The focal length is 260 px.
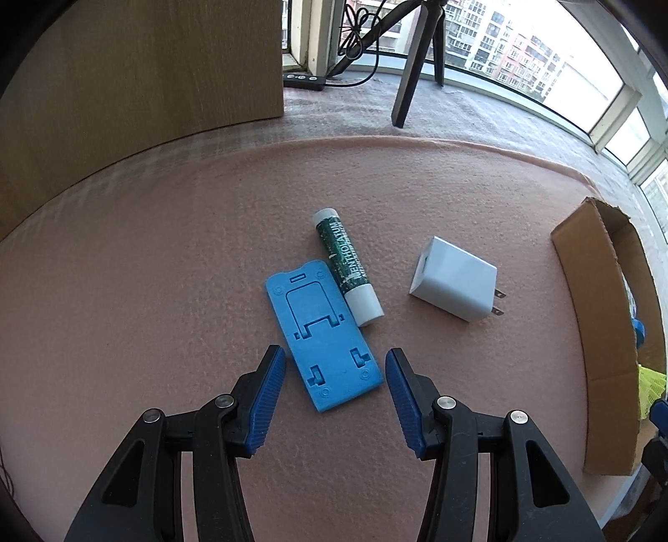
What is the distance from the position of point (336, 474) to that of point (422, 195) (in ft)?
0.657

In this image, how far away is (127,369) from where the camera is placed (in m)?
0.116

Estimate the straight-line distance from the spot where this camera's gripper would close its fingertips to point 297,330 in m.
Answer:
0.022

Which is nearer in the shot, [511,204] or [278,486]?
[278,486]

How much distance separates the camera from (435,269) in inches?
5.47

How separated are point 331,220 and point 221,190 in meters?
0.091

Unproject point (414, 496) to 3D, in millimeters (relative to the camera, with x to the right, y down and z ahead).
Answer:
(45, 122, 104)

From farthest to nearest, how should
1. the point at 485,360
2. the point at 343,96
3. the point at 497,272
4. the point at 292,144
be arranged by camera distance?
the point at 343,96 → the point at 292,144 → the point at 497,272 → the point at 485,360

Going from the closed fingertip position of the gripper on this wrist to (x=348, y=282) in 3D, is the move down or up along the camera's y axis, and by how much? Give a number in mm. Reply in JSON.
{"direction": "up", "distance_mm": 35}

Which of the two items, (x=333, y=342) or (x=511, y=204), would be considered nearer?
(x=333, y=342)

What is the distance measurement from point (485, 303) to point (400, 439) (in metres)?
0.091

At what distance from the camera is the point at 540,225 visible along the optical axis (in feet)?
0.650

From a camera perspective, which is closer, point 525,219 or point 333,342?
point 333,342

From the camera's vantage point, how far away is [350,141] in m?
0.206

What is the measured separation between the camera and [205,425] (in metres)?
0.063

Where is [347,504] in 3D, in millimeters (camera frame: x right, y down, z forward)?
(7, 120, 101)

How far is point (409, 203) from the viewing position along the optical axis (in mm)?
184

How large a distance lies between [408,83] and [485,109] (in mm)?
225

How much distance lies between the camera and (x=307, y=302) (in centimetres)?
14.1

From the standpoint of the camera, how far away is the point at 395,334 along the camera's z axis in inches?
5.67

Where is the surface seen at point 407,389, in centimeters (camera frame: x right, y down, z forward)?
(2.7, 3.9, 8.7)

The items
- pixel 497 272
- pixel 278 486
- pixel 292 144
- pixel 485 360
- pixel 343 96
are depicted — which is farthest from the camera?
pixel 343 96

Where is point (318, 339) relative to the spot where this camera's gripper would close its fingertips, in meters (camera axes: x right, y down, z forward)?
(-0.008, -0.005, 0.004)

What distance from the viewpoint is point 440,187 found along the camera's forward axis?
0.642 feet

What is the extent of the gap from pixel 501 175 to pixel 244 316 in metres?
0.278

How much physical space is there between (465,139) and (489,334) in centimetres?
23.1

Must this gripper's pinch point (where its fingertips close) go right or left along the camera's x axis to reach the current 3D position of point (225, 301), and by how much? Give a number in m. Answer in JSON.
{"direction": "left", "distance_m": 0.063}
